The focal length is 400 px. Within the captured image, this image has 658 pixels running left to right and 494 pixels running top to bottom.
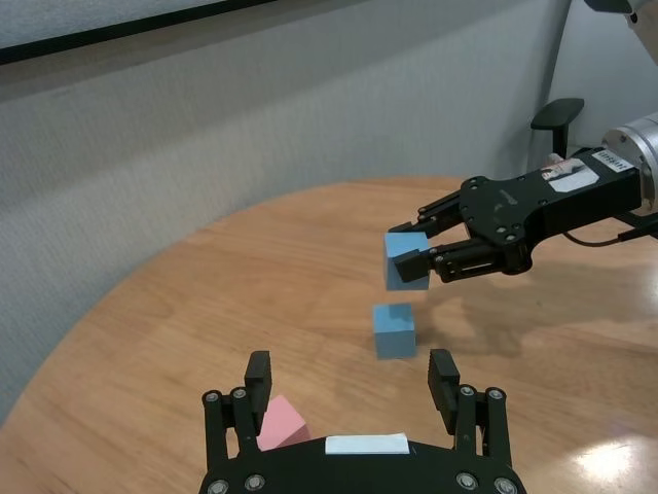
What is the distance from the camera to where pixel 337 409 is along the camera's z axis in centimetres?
28.7

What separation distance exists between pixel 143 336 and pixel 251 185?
0.906 ft

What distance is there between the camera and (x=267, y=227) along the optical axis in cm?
51.9

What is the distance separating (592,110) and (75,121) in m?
1.289

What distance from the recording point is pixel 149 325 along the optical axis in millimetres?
400

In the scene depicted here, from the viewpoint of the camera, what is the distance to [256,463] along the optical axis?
0.336 feet

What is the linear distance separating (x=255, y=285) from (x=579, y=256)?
31.5 centimetres

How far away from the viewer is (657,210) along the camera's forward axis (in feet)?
0.783

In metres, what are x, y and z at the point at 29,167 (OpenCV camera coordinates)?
(-0.291, -0.083, 0.394)

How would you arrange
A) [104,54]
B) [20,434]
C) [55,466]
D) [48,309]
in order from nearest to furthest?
[55,466] → [20,434] → [104,54] → [48,309]

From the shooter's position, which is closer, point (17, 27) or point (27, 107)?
point (17, 27)

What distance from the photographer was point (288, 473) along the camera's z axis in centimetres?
9.9

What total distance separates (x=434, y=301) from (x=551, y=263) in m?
0.117

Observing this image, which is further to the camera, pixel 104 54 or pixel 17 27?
pixel 104 54

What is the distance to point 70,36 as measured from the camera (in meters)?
0.364

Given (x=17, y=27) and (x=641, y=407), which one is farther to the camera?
(x=17, y=27)

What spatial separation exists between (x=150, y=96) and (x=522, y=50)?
101.9cm

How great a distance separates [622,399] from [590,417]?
26mm

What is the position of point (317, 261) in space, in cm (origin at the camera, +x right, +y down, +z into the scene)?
(-0.8, 1.2, 43.9)

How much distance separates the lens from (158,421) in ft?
0.998

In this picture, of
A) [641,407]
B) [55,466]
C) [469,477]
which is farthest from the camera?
[55,466]

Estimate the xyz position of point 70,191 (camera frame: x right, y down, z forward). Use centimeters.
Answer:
(-27.0, -6.3, 42.6)

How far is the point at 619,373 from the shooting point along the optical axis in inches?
10.66
